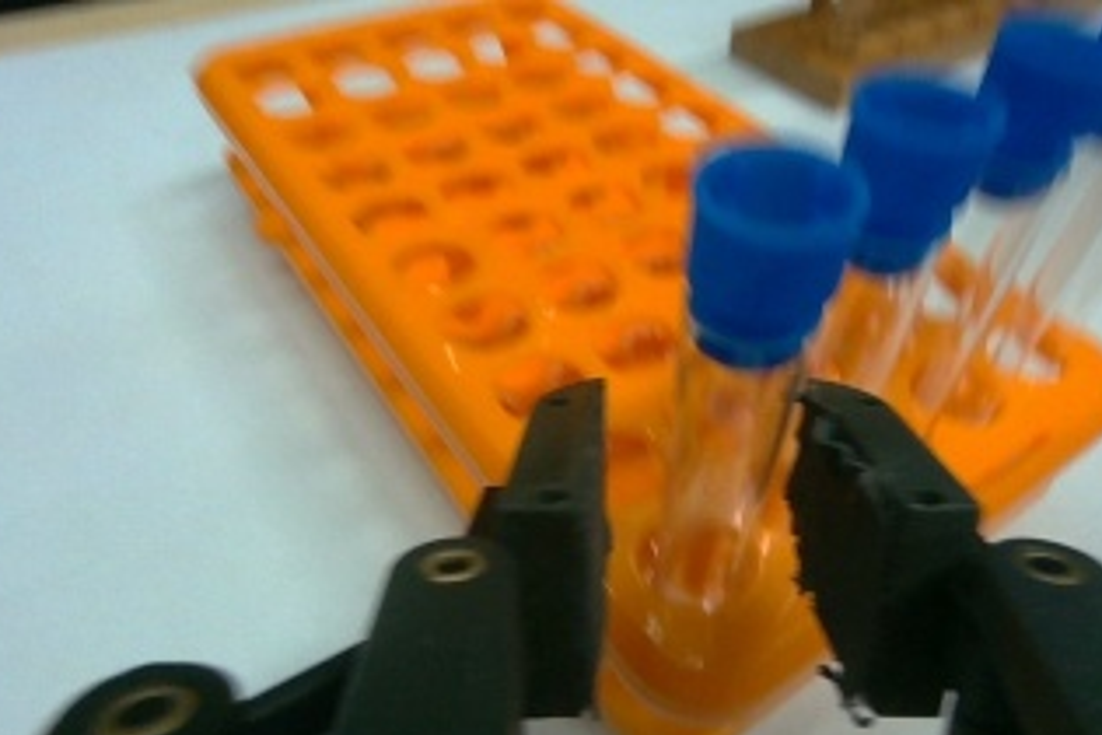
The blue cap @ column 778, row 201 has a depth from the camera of 63 mm.
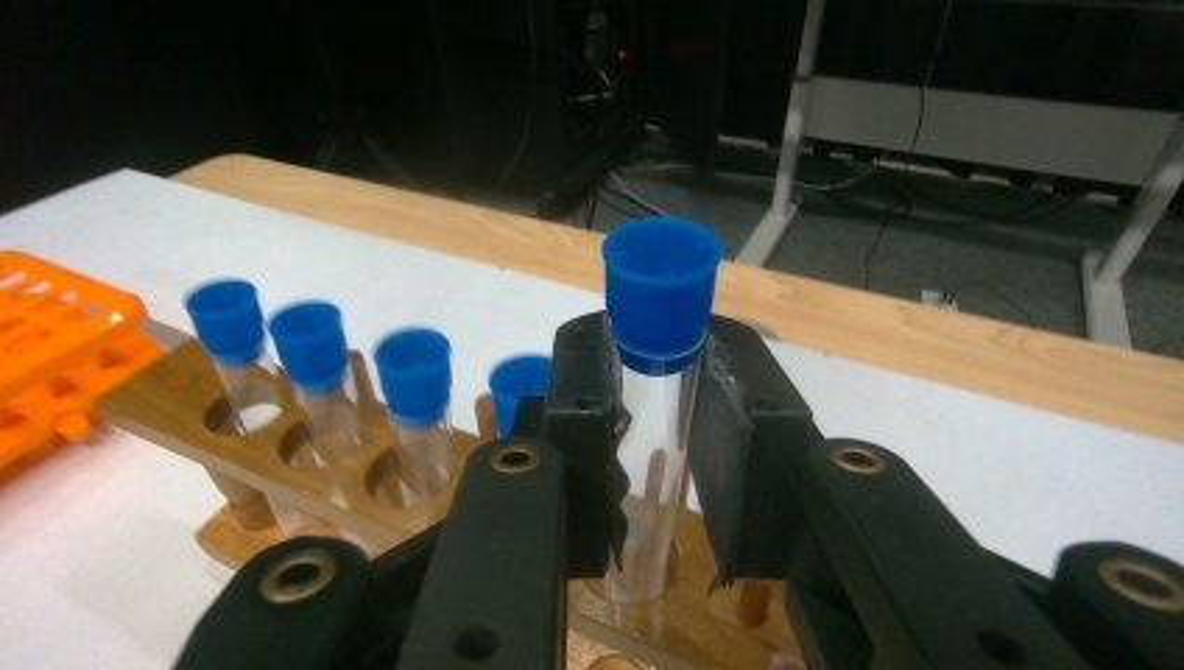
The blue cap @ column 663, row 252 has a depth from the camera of 75 mm.
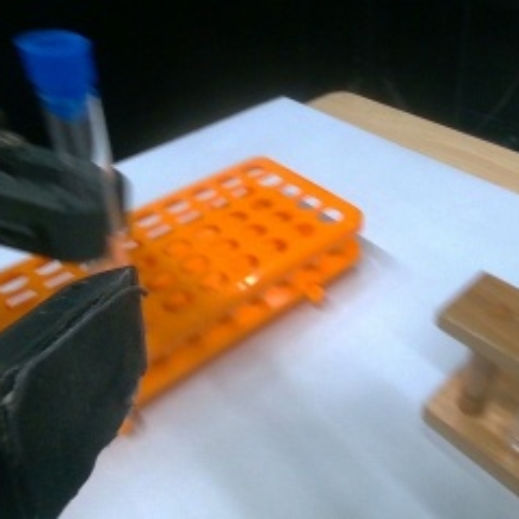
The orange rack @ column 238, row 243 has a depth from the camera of 298 mm.
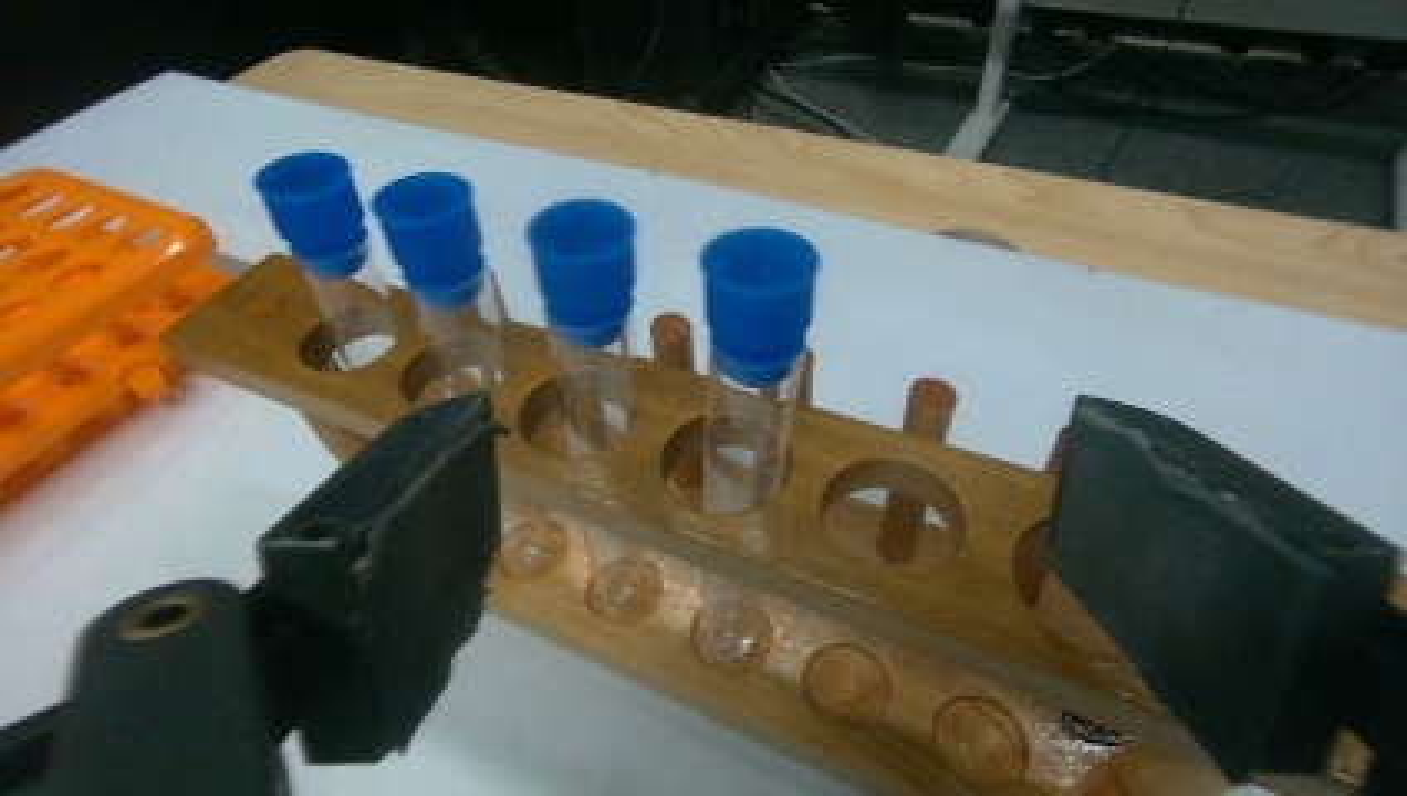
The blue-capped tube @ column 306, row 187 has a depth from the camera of 130 mm.
